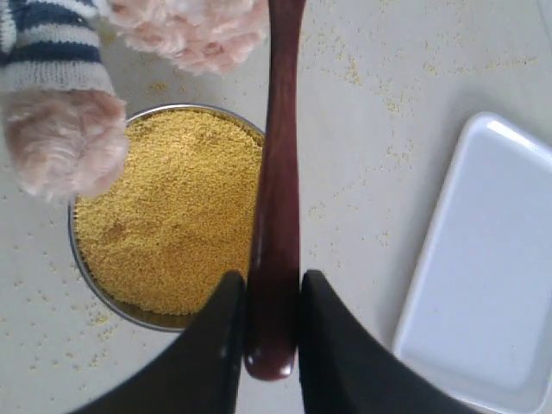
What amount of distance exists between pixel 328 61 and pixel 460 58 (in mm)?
142

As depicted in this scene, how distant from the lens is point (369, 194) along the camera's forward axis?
375mm

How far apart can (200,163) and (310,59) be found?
0.142 m

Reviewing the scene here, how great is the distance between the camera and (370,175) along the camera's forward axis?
1.233ft

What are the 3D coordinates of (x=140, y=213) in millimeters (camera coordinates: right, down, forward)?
(-85, 16, 271)

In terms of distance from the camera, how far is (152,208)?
275 millimetres

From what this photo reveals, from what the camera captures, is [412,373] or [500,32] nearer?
[412,373]

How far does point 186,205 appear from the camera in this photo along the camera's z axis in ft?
0.929

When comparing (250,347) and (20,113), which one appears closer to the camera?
(250,347)

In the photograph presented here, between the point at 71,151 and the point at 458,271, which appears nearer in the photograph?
the point at 71,151

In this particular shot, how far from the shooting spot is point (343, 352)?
0.078 meters

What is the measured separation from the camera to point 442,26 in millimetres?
404

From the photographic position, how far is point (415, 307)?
38.7 cm

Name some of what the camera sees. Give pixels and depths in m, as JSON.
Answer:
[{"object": "metal bowl", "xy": [185, 107], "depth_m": 0.262}]

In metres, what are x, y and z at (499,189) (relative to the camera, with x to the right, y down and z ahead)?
(0.223, 0.001, 0.422)

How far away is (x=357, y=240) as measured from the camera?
371 millimetres

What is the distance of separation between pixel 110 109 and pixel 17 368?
204 millimetres

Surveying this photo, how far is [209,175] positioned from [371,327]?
204 millimetres
